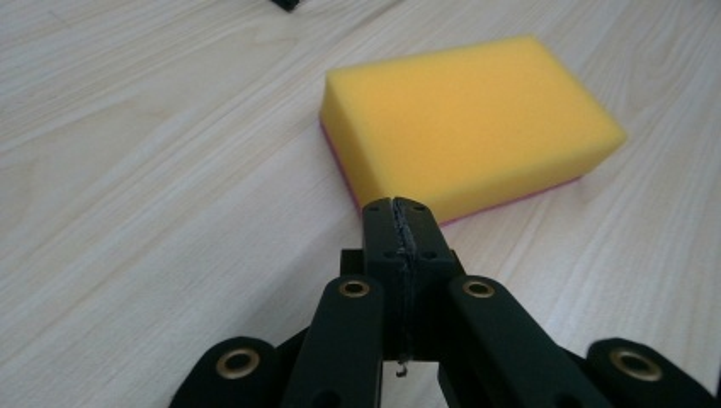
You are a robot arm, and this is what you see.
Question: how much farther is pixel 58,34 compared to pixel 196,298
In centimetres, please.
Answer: That's about 5.3 cm.

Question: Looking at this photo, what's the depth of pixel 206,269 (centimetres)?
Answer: That's 13.5 cm.

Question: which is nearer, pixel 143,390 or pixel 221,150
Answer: Pixel 143,390 is closer.

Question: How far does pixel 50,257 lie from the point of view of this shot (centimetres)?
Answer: Pixel 50,257 sits about 13.1 cm away.

